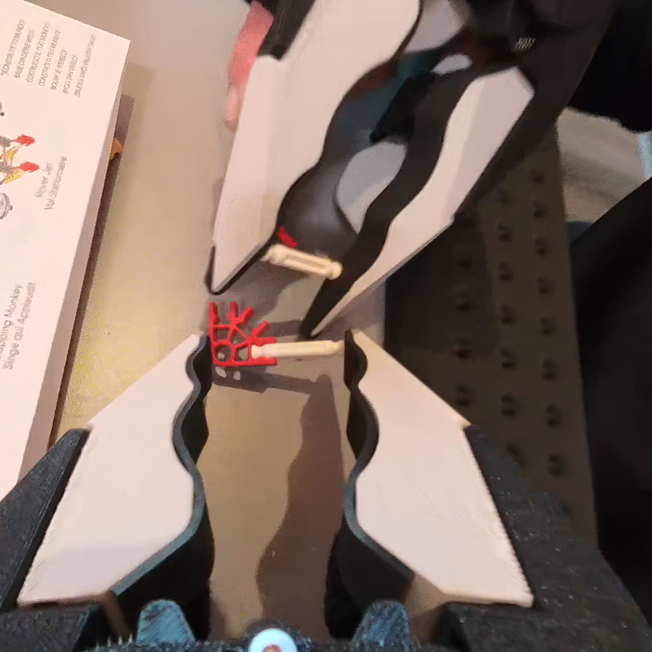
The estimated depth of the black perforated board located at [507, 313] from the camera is 21 cm.
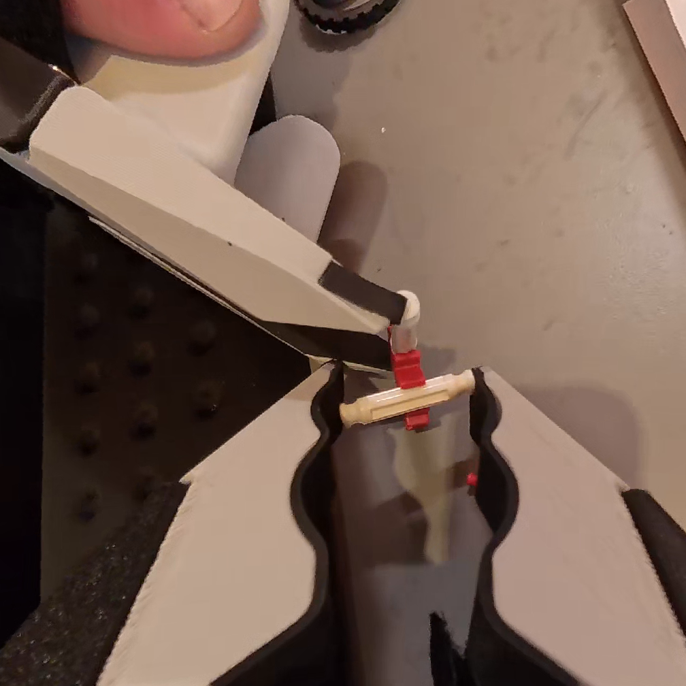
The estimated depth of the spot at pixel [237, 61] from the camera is 11 cm.
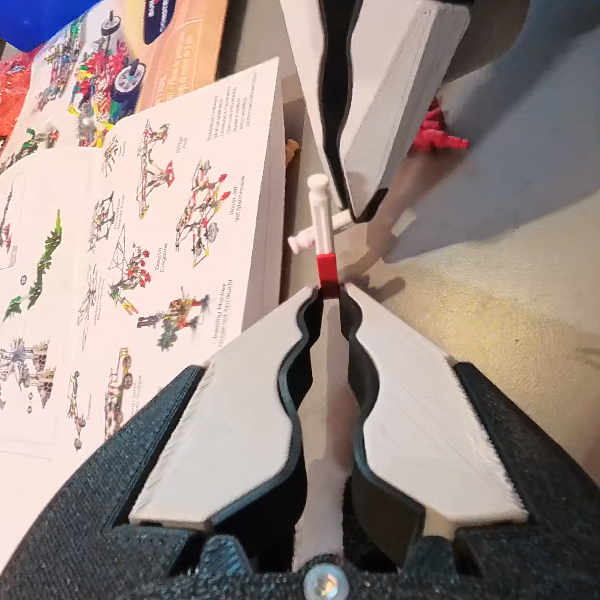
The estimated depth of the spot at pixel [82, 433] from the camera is 20 cm.
